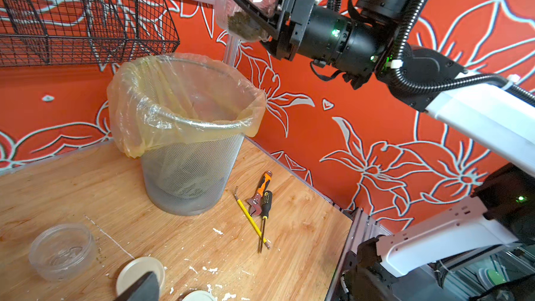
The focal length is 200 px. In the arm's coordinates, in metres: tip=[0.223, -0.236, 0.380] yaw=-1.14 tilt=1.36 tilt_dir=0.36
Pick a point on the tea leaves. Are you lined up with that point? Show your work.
Tea leaves: at (244, 25)
Spot straight below the gripper: below the image
Error right in the image ~ -0.034 m
Error up in the image ~ 0.303 m
Image right, in the arm's axes = (cos(yaw), sin(yaw)) = (cos(-1.14), sin(-1.14)) = (0.418, -0.909)
Image up, in the arm's axes = (-sin(yaw), cos(yaw)) = (0.909, 0.418)
Move = error right * image right + error up * image up = -0.034 * (0.418, -0.909) + 0.303 * (0.909, 0.418) = (0.261, 0.158) m
Target = tip + move = (0.223, -0.236) + (0.261, 0.158) = (0.484, -0.078) m
Distance to move = sqrt(0.261**2 + 0.158**2) = 0.305 m
Lined up (within 0.02 m)? 0.305 >= 0.02, so no
